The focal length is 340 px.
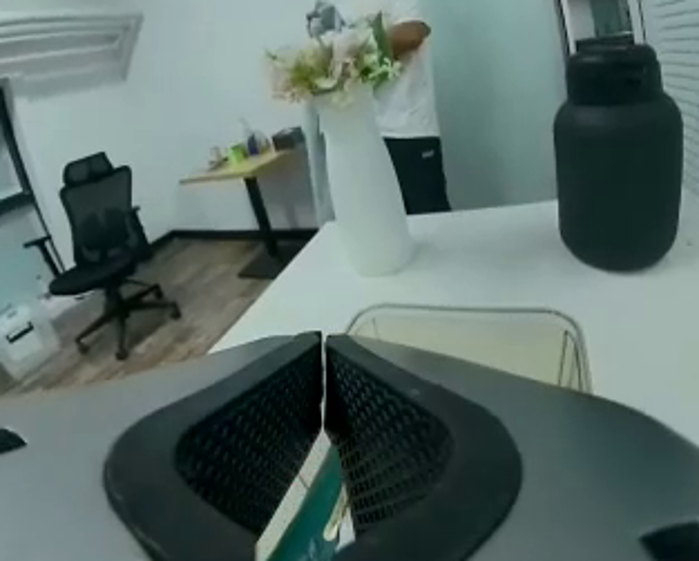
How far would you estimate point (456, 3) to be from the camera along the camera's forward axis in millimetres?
1199

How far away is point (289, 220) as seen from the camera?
2458 millimetres

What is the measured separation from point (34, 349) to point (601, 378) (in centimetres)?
261.6

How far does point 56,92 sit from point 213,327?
7.680 ft

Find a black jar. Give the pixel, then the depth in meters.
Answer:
(619, 153), 0.260 meters

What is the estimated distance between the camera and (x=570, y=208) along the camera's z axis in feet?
1.10

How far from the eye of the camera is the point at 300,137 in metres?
1.90

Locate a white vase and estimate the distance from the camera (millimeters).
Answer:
(367, 186), 402 millimeters

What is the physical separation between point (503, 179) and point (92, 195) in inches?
100.17

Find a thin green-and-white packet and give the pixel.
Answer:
(304,548)

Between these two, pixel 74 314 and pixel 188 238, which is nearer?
pixel 74 314

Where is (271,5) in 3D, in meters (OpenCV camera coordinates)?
(-0.467, -1.626, 1.533)

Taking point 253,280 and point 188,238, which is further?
point 188,238

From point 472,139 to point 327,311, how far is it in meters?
1.49

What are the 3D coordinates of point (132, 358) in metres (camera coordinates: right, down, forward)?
(-1.160, 0.493, 1.714)

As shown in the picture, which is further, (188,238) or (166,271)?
(188,238)

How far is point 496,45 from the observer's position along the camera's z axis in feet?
4.11

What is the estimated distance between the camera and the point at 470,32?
4.135 ft

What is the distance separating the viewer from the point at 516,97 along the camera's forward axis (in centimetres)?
136.3

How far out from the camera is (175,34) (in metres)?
1.89
